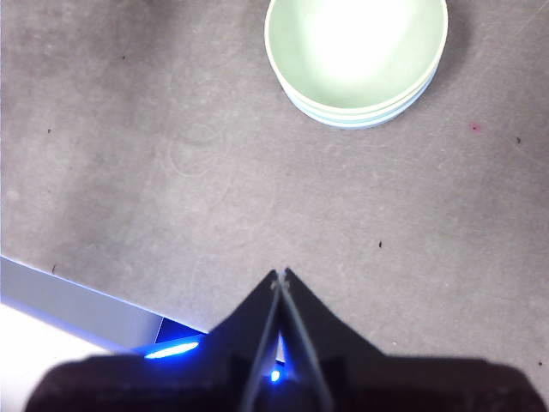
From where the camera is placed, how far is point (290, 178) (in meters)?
0.382

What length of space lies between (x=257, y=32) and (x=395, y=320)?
1.040 feet

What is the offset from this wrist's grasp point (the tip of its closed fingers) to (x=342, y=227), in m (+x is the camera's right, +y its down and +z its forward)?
(0.058, -0.004, 0.230)

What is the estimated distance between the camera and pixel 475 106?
350 mm

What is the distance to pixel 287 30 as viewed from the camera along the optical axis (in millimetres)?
339

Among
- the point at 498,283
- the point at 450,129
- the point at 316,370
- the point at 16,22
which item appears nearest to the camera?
the point at 316,370

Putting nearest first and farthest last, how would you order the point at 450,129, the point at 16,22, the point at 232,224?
the point at 450,129 → the point at 232,224 → the point at 16,22

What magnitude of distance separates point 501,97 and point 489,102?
0.035 ft

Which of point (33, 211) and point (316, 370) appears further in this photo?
point (33, 211)

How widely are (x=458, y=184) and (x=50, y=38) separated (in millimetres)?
488

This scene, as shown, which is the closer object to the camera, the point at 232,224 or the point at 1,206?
the point at 232,224

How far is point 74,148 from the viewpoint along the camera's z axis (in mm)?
440

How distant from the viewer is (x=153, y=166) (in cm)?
41.5

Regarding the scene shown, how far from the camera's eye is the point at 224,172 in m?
0.398

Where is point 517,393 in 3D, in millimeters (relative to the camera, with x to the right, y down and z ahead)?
(33, 26, 53)

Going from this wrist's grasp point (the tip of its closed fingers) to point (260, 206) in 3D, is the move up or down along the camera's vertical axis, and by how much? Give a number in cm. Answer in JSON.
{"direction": "up", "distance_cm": 2.4}

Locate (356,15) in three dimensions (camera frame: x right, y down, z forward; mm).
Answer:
(70, -177, 362)

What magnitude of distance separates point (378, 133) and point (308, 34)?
0.112 m

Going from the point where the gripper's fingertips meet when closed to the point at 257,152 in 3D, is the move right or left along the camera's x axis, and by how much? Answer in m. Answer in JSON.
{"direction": "left", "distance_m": 0.024}

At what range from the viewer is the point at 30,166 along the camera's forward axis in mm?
450

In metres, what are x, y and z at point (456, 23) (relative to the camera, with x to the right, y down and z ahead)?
(0.164, -0.169, 0.363)

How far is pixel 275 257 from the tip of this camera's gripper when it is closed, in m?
0.243

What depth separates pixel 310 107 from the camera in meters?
0.323

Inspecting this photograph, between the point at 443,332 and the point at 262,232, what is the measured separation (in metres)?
0.185

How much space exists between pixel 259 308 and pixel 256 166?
0.980 ft

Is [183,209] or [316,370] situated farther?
[183,209]

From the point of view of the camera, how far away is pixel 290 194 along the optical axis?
1.246 ft
